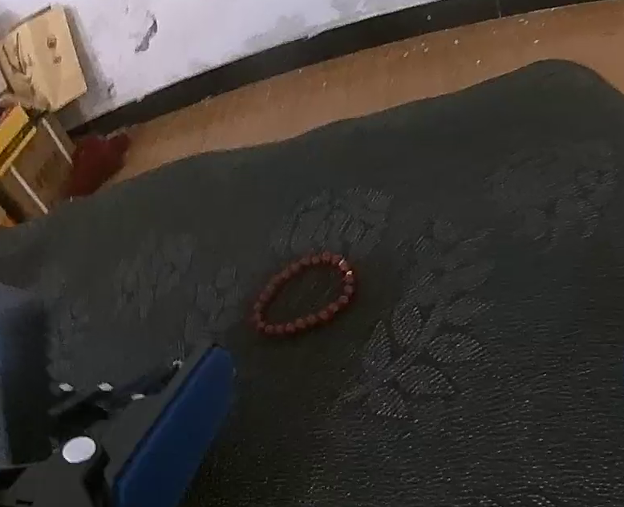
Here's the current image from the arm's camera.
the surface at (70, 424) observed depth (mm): 242
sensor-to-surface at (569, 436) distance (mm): 194
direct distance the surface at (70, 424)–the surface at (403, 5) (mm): 1485
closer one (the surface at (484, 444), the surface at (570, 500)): surface at (570, 500)
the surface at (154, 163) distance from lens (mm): 1526
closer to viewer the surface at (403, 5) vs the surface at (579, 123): surface at (579, 123)
